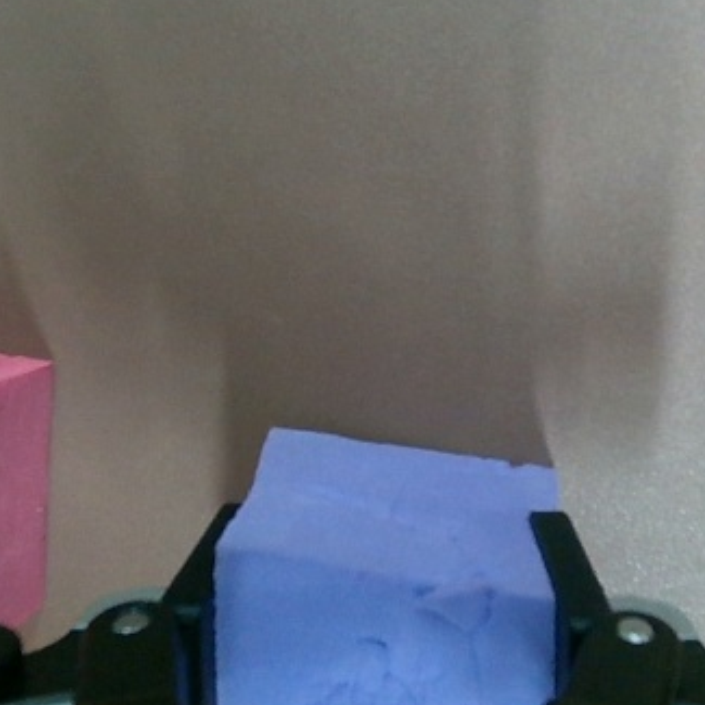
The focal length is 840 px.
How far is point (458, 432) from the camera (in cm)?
18.3
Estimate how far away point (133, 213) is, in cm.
18.5
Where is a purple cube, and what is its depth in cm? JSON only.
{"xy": [380, 610], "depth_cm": 12.1}
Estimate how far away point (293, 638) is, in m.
0.122
